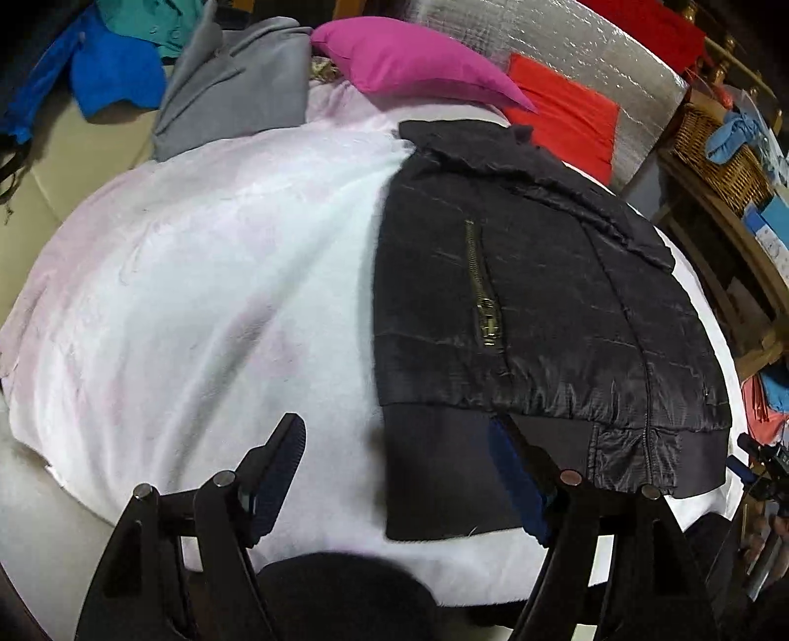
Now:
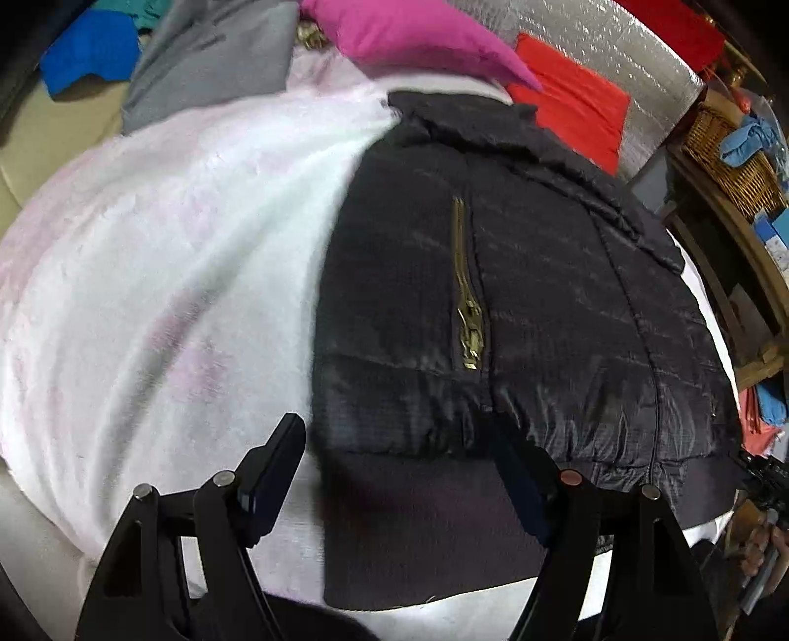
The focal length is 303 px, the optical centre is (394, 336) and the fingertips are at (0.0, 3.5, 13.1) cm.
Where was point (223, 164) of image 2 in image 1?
[270, 192]
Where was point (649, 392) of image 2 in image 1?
[638, 367]
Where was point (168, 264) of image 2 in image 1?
[235, 272]
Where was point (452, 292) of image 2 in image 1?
[471, 291]
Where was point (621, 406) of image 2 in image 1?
[612, 376]
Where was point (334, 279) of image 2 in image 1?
[382, 282]
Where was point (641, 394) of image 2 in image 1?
[630, 368]
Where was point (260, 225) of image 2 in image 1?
[314, 242]
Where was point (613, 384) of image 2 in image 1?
[604, 359]
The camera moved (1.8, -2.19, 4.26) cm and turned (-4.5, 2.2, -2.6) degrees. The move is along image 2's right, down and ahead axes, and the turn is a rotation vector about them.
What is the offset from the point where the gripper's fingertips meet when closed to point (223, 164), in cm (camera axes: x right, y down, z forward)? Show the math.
In image 1: (270, 192)
Lens distortion: too large to triangulate
Depth ≈ 18.7 cm
Right of the camera ≈ -13.8 cm
Down from the camera ≈ -13.9 cm
Offset = (right, down, depth) − fingertips = (-13.8, -13.9, 18.7) − (0.0, 3.5, 13.1) = (-13.8, -17.4, 5.6) cm
Between the fingers? no
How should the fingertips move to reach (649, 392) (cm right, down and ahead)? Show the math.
In image 1: (638, 367)
Lens distortion: too large to triangulate
Depth ≈ 16.2 cm
Right of the camera ≈ 18.8 cm
Down from the camera ≈ 4.1 cm
Offset = (right, down, depth) − fingertips = (18.8, 4.1, 16.2) − (0.0, 3.5, 13.1) = (18.8, 0.6, 3.1) cm
Between the fingers? no
